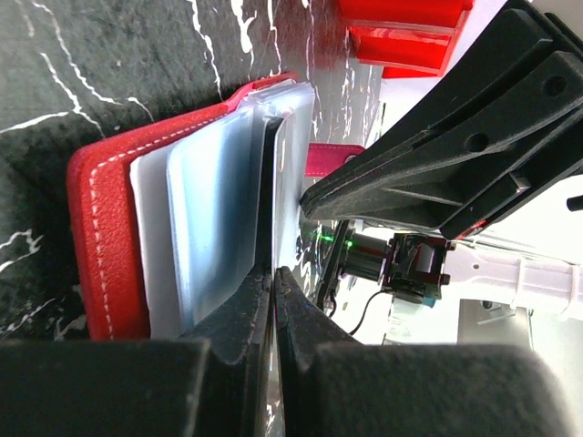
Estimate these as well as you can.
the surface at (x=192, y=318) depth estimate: 0.104 m
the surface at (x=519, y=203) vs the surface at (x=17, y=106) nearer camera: the surface at (x=17, y=106)
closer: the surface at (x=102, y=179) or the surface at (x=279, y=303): the surface at (x=102, y=179)
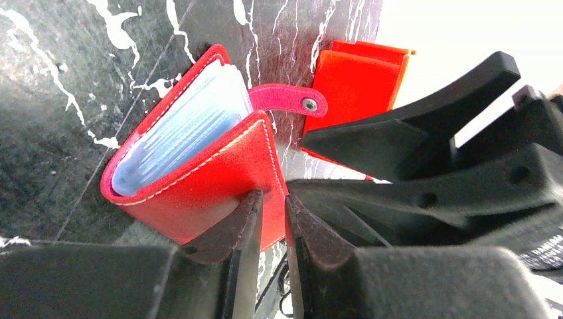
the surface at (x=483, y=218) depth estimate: 0.118 m
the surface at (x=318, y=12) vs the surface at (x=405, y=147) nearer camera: the surface at (x=405, y=147)
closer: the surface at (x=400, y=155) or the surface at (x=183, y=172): the surface at (x=183, y=172)
